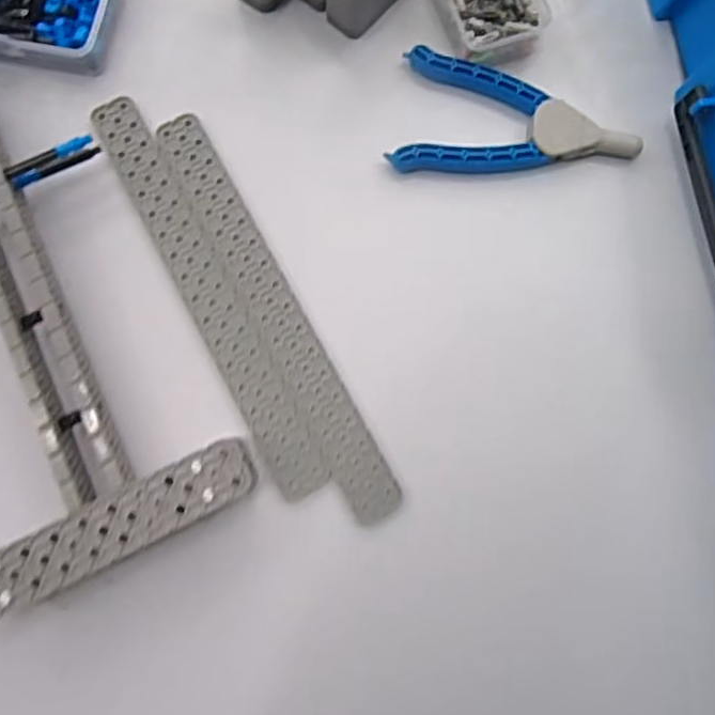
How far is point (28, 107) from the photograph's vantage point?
0.363 m

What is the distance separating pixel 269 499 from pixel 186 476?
50 millimetres

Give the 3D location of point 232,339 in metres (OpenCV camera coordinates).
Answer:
(-0.063, -0.011, 0.349)

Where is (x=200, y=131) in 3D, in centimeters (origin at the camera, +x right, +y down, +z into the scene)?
(-8.5, -12.1, 35.7)

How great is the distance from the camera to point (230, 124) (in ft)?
1.172

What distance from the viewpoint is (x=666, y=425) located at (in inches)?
13.78

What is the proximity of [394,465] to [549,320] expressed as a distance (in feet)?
0.351

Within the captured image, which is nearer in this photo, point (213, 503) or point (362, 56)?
point (213, 503)

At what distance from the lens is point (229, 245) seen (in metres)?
0.353

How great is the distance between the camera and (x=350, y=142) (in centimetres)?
36.4

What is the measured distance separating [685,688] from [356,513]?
6.32 inches

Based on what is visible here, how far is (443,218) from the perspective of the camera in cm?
36.7

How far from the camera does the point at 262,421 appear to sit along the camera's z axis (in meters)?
0.346

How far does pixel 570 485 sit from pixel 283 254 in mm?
177

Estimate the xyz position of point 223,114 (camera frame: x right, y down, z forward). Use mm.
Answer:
(-73, -132, 358)

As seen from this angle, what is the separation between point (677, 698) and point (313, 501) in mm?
178

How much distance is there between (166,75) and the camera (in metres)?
0.361

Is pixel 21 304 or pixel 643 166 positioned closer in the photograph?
pixel 21 304

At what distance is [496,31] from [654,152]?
0.109 metres

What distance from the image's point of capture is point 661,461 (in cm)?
34.9
